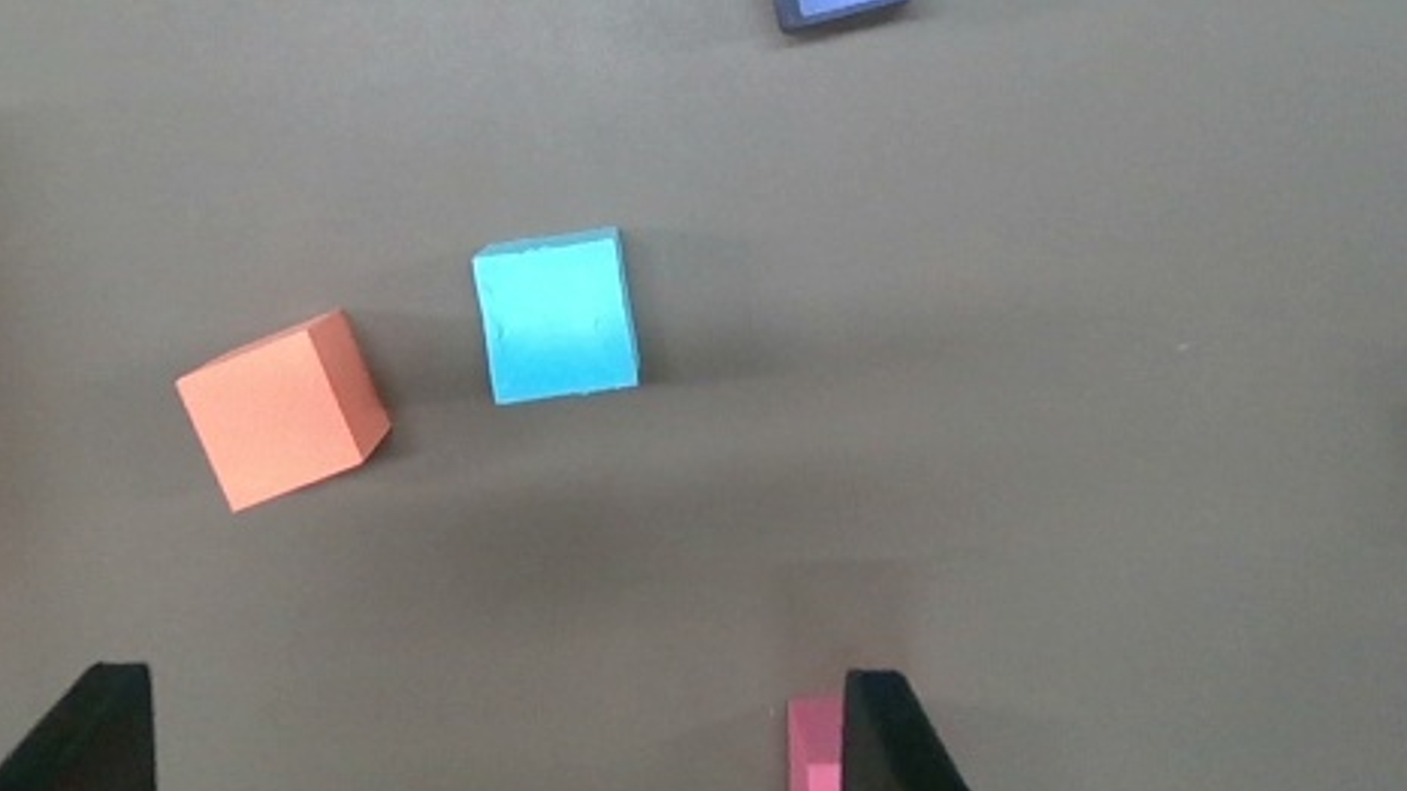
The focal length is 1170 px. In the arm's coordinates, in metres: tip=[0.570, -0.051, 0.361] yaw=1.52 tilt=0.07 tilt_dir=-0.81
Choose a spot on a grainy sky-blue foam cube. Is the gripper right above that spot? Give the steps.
Grainy sky-blue foam cube: pixel (557, 318)
Going straight down, the gripper lands at: (587, 305)
Offset right in the picture ≈ -0.012 m
Offset up in the picture ≈ -0.006 m
Picture right, in the arm's axes = (cos(yaw), sin(yaw)) = (cos(1.52), sin(1.52)) = (0.051, 0.999)
Picture up, in the arm's axes = (-sin(yaw), cos(yaw)) = (-0.999, 0.051)
Move = offset right × picture right + offset up × picture up = -0.012 × (0.051, 0.999) + (-0.006) × (-0.999, 0.051) = (0.005, -0.012) m
Target = tip + move = (0.570, -0.051) + (0.005, -0.012) = (0.575, -0.063) m
Length of the move = √(0.005² + (-0.012)²) = 0.013 m
Lined up (within 0.02 m)? 0.013 < 0.02, so yes
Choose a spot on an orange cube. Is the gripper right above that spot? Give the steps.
Orange cube: pixel (288, 415)
Going straight down, the gripper lands at: (587, 305)
Offset right in the picture ≈ -0.122 m
Offset up in the picture ≈ -0.043 m
Picture right, in the arm's axes = (cos(yaw), sin(yaw)) = (cos(1.52), sin(1.52)) = (0.051, 0.999)
Picture up, in the arm's axes = (-sin(yaw), cos(yaw)) = (-0.999, 0.051)
Move = offset right × picture right + offset up × picture up = -0.122 × (0.051, 0.999) + (-0.043) × (-0.999, 0.051) = (0.037, -0.124) m
Target = tip + move = (0.570, -0.051) + (0.037, -0.124) = (0.607, -0.175) m
Length of the move = √(0.037² + (-0.124)²) = 0.129 m
Lined up (within 0.02 m)? 0.129 ≥ 0.02, so no
